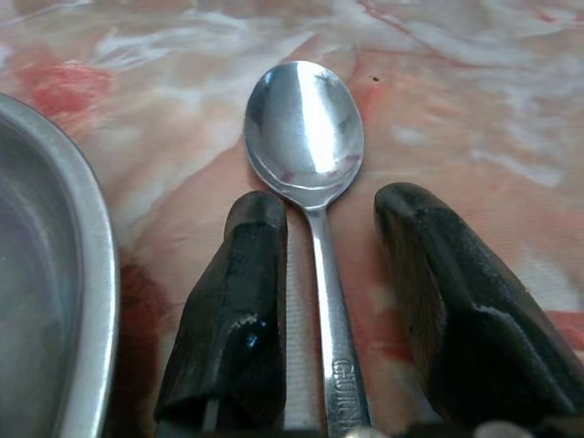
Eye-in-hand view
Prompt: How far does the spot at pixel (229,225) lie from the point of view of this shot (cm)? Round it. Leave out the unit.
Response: 10

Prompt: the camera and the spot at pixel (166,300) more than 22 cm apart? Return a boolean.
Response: False

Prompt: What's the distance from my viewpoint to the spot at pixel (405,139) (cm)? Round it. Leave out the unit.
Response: 14

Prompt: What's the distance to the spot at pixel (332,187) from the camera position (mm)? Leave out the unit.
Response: 122

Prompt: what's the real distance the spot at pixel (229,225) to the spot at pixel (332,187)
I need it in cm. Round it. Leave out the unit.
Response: 4

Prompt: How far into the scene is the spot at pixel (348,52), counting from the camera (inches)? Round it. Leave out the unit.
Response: 7

